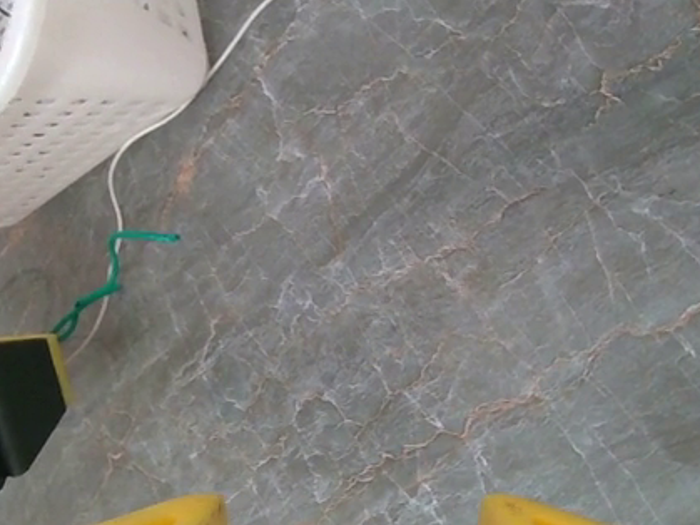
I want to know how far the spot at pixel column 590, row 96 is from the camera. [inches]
7.7in

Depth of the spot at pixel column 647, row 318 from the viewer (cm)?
18.2cm

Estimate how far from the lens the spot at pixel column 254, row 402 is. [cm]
27.4cm

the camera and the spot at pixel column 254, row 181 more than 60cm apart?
No

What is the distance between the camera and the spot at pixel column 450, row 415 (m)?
0.218m

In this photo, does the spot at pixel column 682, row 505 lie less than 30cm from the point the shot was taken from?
Yes

